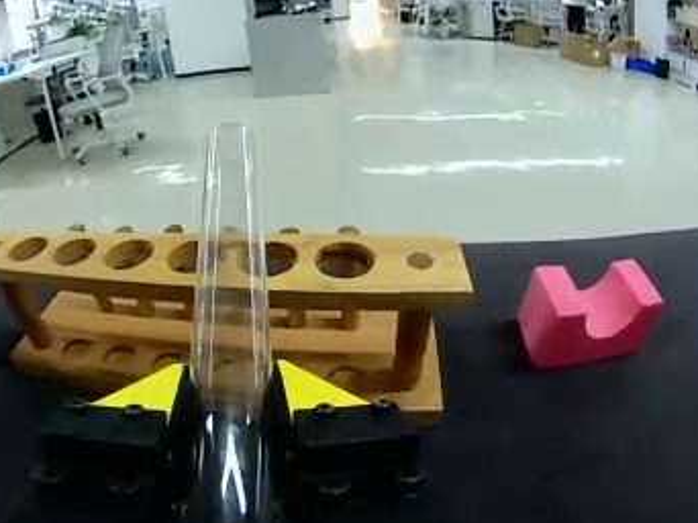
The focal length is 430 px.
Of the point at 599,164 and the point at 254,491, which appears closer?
the point at 254,491

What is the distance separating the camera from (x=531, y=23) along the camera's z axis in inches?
207.06

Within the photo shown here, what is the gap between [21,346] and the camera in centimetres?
20.0

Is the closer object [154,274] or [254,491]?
[254,491]

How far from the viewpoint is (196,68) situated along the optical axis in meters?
4.501

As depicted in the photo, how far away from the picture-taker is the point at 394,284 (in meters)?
0.151

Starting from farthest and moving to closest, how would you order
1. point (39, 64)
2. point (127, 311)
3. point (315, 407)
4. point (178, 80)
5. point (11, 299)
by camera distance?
point (178, 80) → point (39, 64) → point (127, 311) → point (11, 299) → point (315, 407)

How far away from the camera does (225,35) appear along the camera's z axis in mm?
4309

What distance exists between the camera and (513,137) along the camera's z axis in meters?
2.801

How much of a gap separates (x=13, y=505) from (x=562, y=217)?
2.241 m

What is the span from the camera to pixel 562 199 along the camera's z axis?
213.0cm

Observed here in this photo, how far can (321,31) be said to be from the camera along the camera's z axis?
3.377 meters

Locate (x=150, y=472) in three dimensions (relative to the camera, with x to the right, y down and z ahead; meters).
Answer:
(-0.036, 0.043, 0.071)

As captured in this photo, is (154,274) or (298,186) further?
(298,186)

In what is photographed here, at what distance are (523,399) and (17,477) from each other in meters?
0.254

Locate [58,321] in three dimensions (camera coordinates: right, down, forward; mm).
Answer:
(-175, 43, 220)

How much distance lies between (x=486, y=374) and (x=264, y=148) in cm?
262.2

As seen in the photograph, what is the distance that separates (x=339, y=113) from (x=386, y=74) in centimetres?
117.6

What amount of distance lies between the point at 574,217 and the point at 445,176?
0.755 m

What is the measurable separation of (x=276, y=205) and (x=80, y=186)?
130.7cm

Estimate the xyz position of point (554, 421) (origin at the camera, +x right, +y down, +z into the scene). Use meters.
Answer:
(0.107, 0.081, 0.191)

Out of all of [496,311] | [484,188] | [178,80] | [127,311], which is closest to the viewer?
[127,311]

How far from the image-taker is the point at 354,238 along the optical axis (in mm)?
172
